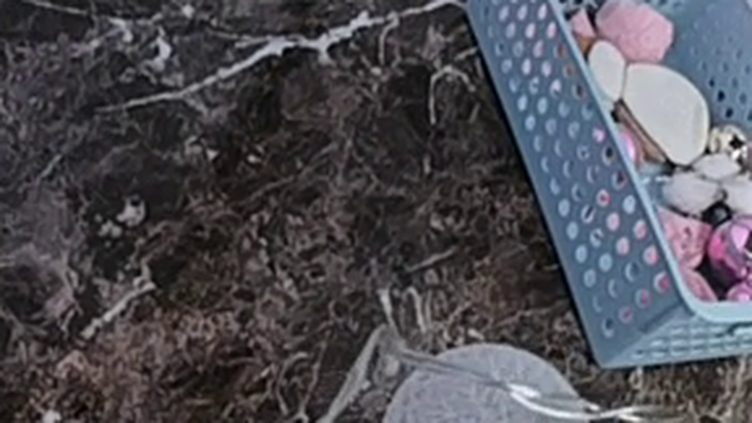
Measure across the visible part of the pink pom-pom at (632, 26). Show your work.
Actual span ≈ 5.5 cm
Edges: (603, 3), (664, 53)
Span in the image = √((664 - 603)² + (53 - 3)²) = 79 px
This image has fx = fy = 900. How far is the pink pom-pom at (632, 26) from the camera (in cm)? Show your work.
Depth = focal length · actual span / span in the image = 900 · 5.5 / 79 = 62.7 cm
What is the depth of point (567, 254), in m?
0.47
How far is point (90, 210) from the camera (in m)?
0.40
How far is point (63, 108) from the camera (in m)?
0.43
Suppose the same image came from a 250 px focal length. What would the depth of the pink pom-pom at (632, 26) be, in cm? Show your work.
Depth = focal length · actual span / span in the image = 250 · 5.5 / 79 = 17.4 cm
